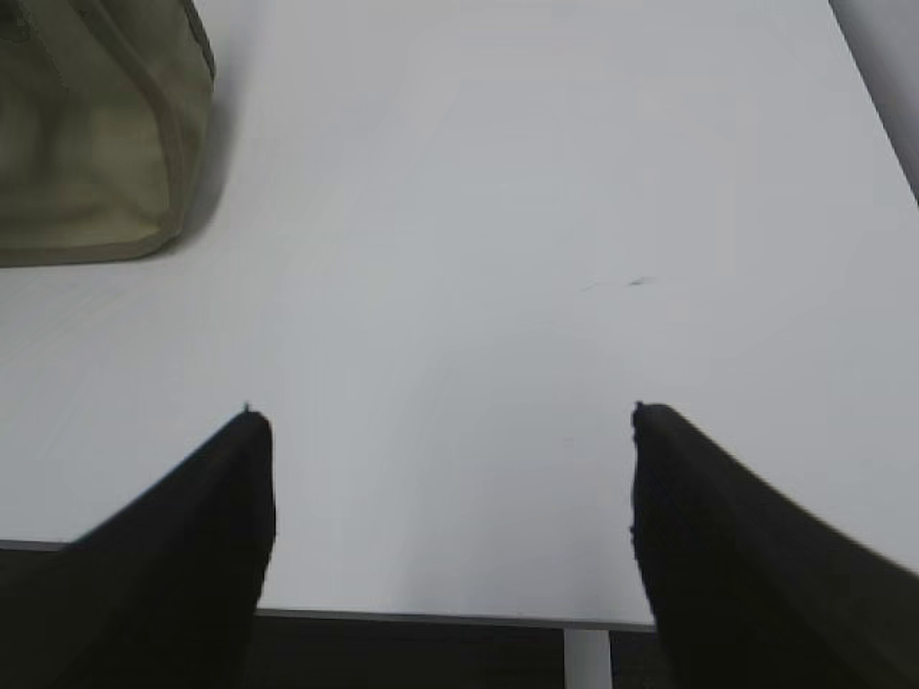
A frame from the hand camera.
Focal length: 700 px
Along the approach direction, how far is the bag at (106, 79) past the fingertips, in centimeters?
27.4 cm.

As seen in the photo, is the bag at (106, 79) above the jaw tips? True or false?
True.

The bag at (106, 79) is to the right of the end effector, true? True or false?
False.

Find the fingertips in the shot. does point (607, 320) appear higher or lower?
Higher.

